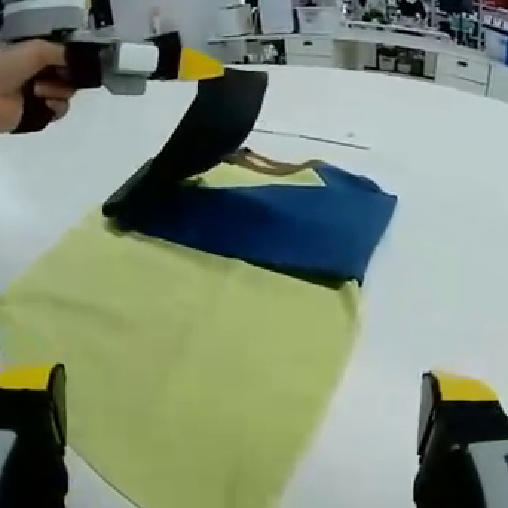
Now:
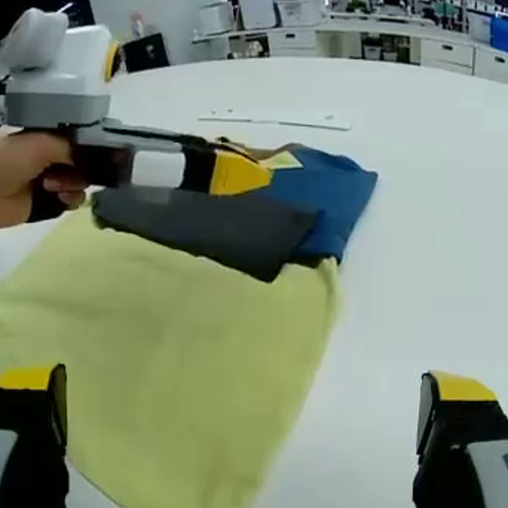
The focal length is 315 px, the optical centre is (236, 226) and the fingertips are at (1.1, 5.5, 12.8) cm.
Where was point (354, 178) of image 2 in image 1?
[375, 200]
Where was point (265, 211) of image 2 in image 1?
[287, 227]
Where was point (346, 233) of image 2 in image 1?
[367, 256]
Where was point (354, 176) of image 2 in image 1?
[375, 197]
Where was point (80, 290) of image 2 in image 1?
[99, 292]
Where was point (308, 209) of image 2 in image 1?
[331, 229]
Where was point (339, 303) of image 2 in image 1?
[360, 324]
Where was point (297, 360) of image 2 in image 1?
[318, 375]
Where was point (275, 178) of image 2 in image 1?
[298, 195]
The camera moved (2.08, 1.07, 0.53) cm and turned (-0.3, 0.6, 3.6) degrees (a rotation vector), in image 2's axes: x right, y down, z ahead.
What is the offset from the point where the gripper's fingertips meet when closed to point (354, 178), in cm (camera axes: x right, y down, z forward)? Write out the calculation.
Match in image 1: (375, 200)
Lens distortion: too large to triangulate
Estimated depth ~ 33.1 cm
Right of the camera ~ 13.1 cm
Down from the camera ~ -5.3 cm
From the fingertips = (right, down, depth) - fingertips = (13.1, -5.3, 33.1) - (1.1, 5.5, 12.8) = (12.0, -10.8, 20.3) cm
If I closed now, would that point be between the fingertips? no
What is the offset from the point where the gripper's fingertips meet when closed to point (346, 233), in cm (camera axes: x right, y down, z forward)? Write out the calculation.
Match in image 1: (367, 256)
Lens distortion: too large to triangulate
Estimated depth ~ 27.1 cm
Right of the camera ~ 9.9 cm
Down from the camera ~ 0.7 cm
From the fingertips = (right, down, depth) - fingertips = (9.9, 0.7, 27.1) - (1.1, 5.5, 12.8) = (8.8, -4.8, 14.3) cm
If I closed now, would that point be between the fingertips? no
